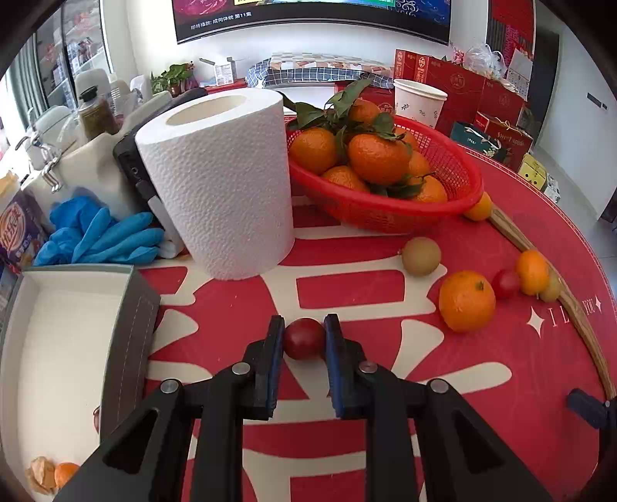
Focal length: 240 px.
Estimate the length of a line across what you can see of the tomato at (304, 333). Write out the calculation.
Real size ~ 2.0 cm
Edges: (304, 317), (304, 359)
Size in pixels = 359 - 317 = 42 px
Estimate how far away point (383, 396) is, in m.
0.063
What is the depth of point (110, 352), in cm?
7.9
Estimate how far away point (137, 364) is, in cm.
10.0
